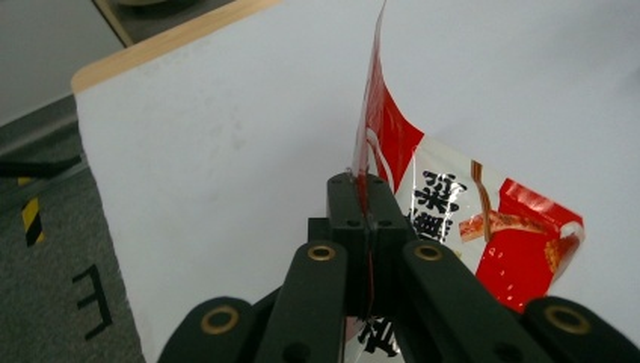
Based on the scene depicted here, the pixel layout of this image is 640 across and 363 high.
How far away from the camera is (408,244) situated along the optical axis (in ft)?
0.248

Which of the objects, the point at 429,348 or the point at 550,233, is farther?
the point at 550,233

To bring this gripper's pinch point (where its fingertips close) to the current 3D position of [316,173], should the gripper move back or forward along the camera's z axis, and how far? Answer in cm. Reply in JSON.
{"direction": "forward", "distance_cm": 14.9}

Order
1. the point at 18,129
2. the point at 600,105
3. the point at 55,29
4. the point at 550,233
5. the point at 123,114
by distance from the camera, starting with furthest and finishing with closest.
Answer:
1. the point at 18,129
2. the point at 55,29
3. the point at 123,114
4. the point at 600,105
5. the point at 550,233

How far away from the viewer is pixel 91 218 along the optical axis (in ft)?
3.359

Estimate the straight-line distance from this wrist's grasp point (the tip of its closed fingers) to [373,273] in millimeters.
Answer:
36

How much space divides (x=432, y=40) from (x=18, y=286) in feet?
4.024

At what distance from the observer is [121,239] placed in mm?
250

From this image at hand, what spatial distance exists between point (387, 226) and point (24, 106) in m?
1.611

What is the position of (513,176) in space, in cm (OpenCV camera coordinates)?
(14.1, -0.4, 23.8)

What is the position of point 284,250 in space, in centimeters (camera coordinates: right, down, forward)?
(-2.5, 4.8, 22.9)

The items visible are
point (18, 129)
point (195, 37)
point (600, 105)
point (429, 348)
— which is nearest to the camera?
point (429, 348)

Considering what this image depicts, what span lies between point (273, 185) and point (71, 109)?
56.19 inches

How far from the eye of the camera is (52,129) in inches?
49.94

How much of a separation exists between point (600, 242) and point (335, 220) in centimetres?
21.3

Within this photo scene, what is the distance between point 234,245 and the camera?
9.30 inches

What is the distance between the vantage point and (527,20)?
0.336 m

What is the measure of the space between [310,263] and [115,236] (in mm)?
242

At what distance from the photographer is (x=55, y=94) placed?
1.236 meters

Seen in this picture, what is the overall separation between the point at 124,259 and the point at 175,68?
219mm

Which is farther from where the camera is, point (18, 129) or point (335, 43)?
point (18, 129)

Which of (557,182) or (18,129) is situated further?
(18,129)

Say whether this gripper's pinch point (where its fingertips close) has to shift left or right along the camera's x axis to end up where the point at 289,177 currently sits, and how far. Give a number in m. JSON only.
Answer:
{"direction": "left", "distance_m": 0.035}

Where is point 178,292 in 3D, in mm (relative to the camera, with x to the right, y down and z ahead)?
(-96, 75, 222)

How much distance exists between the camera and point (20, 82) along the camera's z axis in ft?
3.780

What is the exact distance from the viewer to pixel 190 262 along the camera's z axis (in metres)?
0.233

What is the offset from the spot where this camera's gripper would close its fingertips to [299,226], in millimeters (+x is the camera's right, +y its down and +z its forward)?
(-25, 25, 125)
